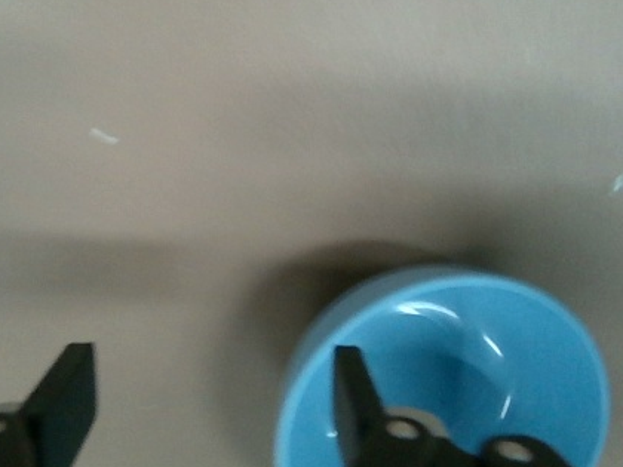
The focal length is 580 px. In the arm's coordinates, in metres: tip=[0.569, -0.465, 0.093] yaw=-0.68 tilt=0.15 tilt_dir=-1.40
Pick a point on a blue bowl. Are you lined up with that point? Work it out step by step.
Blue bowl: pixel (472, 347)
Going straight down, the gripper lands at: (200, 285)
Offset right in the image ≈ 0.115 m
Offset up in the image ≈ -0.029 m
Image right, in the arm's axes = (cos(yaw), sin(yaw)) = (cos(-0.68), sin(-0.68)) = (0.778, -0.629)
Image up, in the arm's axes = (-sin(yaw), cos(yaw)) = (0.629, 0.778)
Move = offset right * image right + offset up * image up = 0.115 * (0.778, -0.629) + (-0.029) * (0.629, 0.778) = (0.071, -0.095) m
Target = tip + move = (0.569, -0.465) + (0.071, -0.095) = (0.640, -0.560) m
Length of the move = sqrt(0.071^2 + (-0.095)^2) = 0.119 m
Lined up (within 0.02 m)? 0.119 >= 0.02, so no
